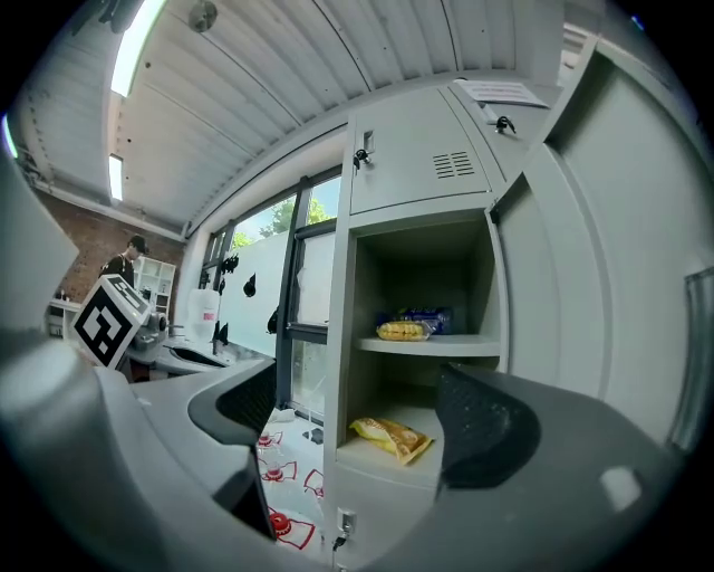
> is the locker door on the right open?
Yes, it's swung open.
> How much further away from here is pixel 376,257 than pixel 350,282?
22.6 centimetres
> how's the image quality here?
Well lit and mostly clear, with strong fisheye distortion and dark corners.
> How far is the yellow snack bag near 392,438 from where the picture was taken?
23.2 centimetres
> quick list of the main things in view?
Metal locker, packaged items, gripper jaws, black-and-white marker cube, person, windows, ceiling lights
